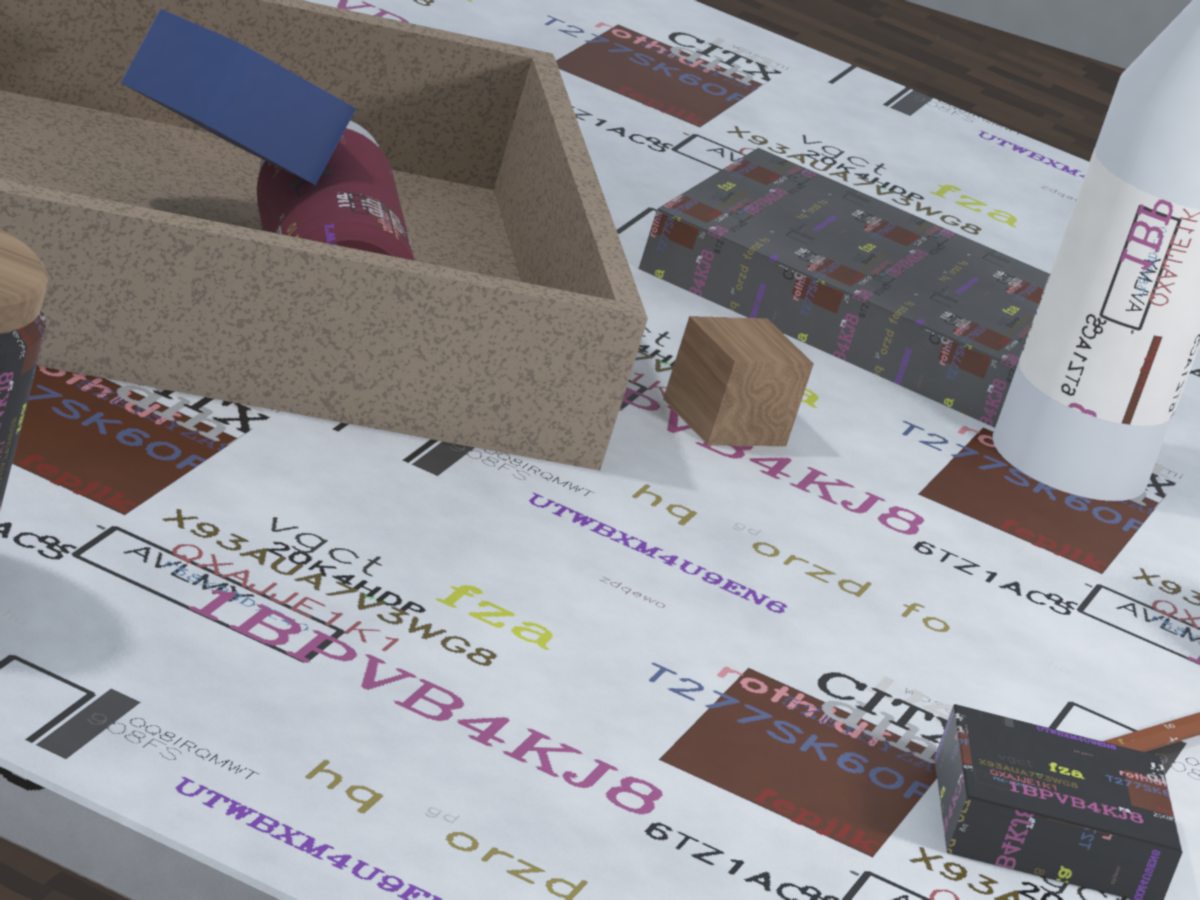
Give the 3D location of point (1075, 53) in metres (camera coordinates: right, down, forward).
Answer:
(0.554, -0.462, 4.968)

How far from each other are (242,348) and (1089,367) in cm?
40.3

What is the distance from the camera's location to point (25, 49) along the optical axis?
203.1cm

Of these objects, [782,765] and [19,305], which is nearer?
[19,305]

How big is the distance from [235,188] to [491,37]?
1.082ft

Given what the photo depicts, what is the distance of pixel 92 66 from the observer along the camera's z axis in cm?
204.0

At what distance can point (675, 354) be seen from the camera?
6.529ft

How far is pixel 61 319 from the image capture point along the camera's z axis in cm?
178.3

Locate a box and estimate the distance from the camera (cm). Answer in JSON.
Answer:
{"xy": [1056, 805], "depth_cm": 163.5}

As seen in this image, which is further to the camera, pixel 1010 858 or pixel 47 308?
pixel 47 308

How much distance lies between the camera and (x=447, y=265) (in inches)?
78.77

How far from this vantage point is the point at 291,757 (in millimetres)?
1560

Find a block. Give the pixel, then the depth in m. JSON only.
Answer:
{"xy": [737, 381], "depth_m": 1.898}

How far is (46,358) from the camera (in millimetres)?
1790

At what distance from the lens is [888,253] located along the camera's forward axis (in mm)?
2090

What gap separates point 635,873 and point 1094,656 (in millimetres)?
343

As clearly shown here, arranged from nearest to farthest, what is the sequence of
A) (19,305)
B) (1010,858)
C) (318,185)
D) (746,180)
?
(19,305) → (1010,858) → (318,185) → (746,180)

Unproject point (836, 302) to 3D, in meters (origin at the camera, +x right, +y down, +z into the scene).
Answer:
(0.113, -0.070, 2.033)

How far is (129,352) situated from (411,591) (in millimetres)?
181
